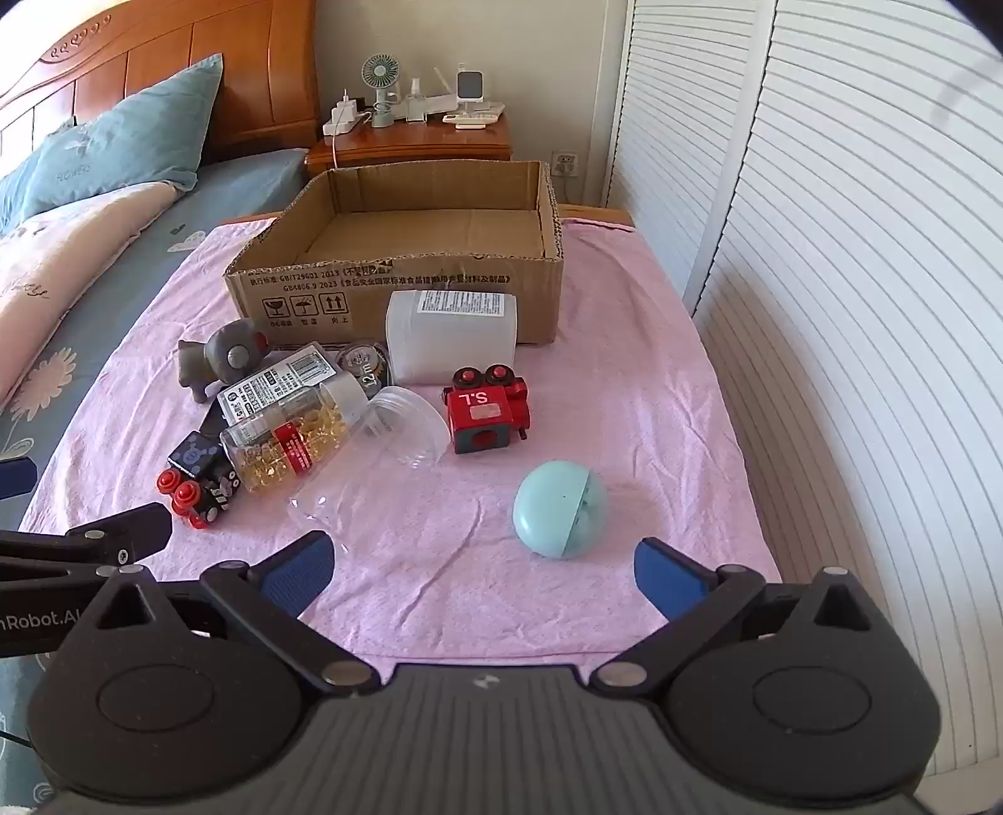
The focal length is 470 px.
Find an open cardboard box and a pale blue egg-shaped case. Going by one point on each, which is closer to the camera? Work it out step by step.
Open cardboard box: at (360, 303), depth ≈ 32.4 cm
Pale blue egg-shaped case: at (560, 518), depth ≈ 24.3 cm
Compare the depths: 24.3 < 32.4
Closer to the camera: pale blue egg-shaped case
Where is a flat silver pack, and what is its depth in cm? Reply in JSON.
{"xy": [276, 380], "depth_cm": 30.9}
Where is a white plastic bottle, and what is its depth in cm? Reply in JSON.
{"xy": [452, 336], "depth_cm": 29.4}
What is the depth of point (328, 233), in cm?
46.7
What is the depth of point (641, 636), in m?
0.22
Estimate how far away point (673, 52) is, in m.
0.69
